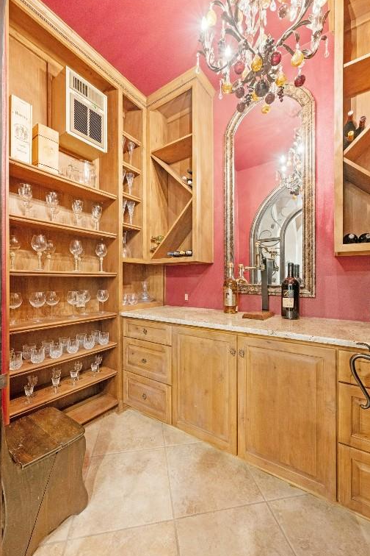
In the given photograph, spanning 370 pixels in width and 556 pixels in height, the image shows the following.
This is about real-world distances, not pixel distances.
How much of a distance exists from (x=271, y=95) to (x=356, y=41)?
3.53 feet

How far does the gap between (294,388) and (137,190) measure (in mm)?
2257

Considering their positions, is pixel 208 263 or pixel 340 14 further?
pixel 208 263

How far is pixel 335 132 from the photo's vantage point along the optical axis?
158 cm

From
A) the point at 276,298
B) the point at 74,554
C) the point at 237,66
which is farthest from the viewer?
the point at 276,298

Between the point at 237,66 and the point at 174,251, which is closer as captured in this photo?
the point at 237,66

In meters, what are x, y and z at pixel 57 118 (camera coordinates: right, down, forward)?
(-1.01, -1.27, 1.96)

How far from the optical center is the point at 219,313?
2177 mm

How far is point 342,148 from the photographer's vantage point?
1.56 m

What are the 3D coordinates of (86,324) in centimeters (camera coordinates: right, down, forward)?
(-95, 45, 238)

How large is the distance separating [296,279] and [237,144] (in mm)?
1366

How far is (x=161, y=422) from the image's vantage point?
2.10 m

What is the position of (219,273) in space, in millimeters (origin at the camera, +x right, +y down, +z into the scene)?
(342, -40, 2426)

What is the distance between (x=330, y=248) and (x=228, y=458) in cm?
166

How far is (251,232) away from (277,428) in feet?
4.91

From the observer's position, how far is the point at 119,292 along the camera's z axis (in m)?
2.27

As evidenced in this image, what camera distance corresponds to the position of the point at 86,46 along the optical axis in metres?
1.96

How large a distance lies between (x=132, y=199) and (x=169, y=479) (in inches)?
90.1

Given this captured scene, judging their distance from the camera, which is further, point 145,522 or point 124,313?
point 124,313

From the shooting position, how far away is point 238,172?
7.55 feet

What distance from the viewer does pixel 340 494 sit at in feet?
4.30

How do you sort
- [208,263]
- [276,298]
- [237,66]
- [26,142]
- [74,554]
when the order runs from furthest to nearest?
1. [208,263]
2. [276,298]
3. [26,142]
4. [237,66]
5. [74,554]

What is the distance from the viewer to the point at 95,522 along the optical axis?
1258 millimetres
